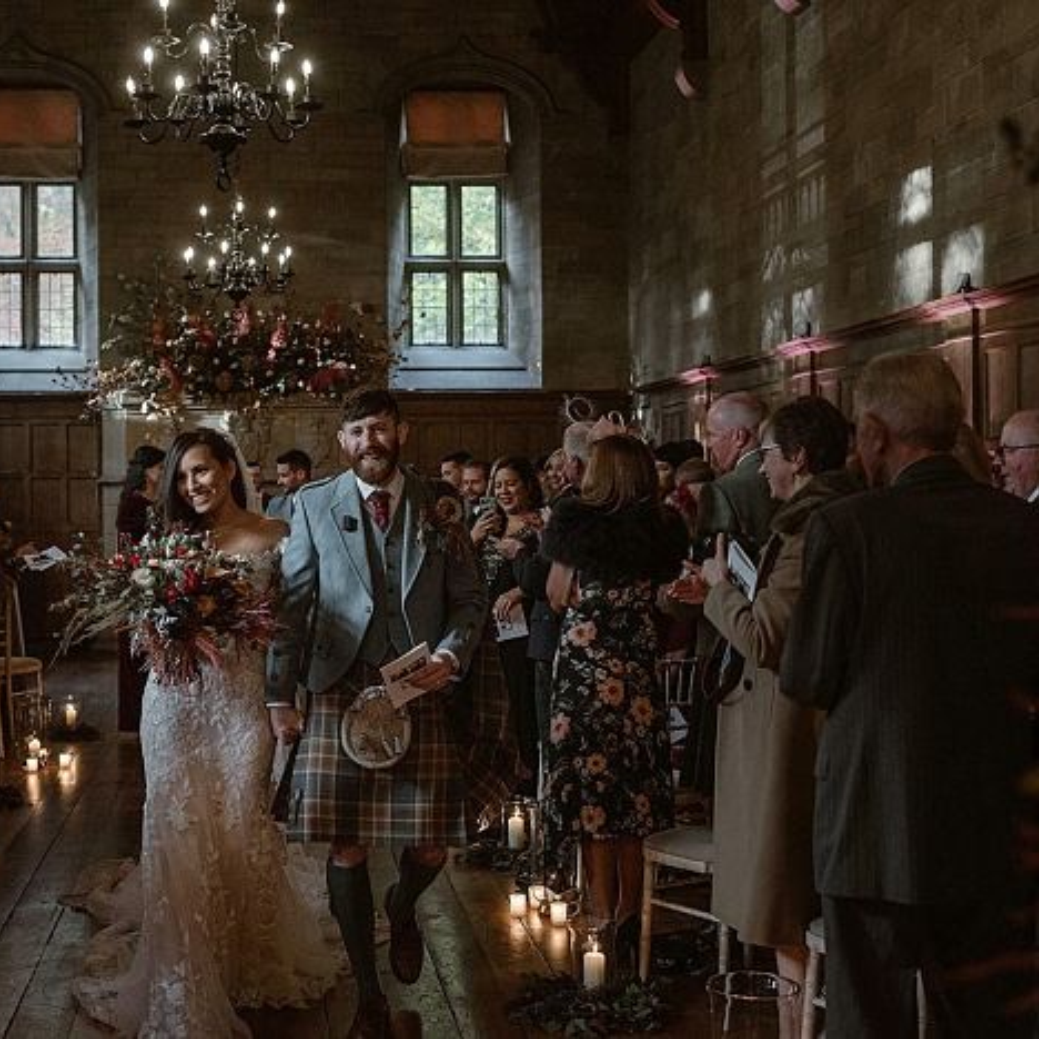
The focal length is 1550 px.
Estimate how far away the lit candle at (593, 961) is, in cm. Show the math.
Endpoints: (593, 930), (593, 991)
Physical size ≈ 16.8 cm
Apparent size = 991 - 930 = 61 px
Depth = focal length * physical size / apparent size = 1550 * 16.8 / 61 = 426.9 cm
